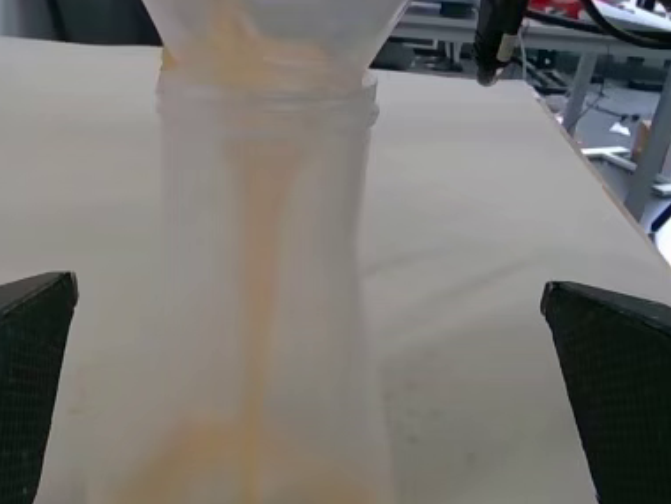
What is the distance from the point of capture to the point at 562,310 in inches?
4.08

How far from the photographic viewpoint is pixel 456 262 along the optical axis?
14.43 inches

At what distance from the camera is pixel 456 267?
0.360 m

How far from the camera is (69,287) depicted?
3.84 inches

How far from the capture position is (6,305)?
0.076 m

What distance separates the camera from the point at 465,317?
1.035 ft

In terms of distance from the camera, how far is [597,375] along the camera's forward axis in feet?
0.300

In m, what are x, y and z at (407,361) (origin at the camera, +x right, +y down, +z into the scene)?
(0.027, 0.043, 0.277)

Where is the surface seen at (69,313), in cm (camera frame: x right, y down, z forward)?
(-3.9, 0.9, 9.9)

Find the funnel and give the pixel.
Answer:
(274,16)

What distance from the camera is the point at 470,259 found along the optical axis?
1.223 feet
